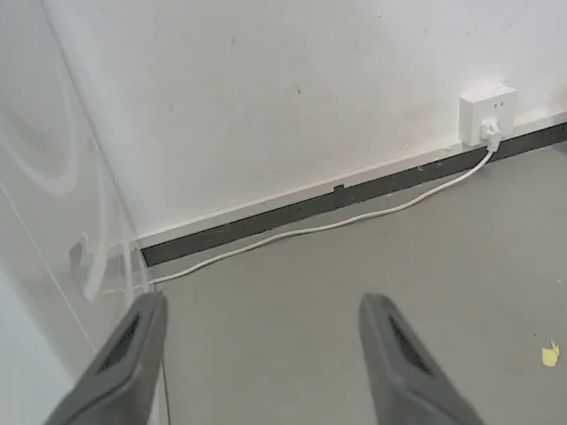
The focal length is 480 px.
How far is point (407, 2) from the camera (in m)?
0.772
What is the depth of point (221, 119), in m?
0.814
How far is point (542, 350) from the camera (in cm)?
62.0
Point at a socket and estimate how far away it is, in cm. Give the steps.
Position in the image: (487, 102)
Opposite edges: (459, 115), (513, 115)
Size in pixels = 513 - 459 = 54 px
Actual size: about 10.4 cm
Depth = focal length * actual size / size in pixels = 480 * 10.4 / 54 = 92.4 cm
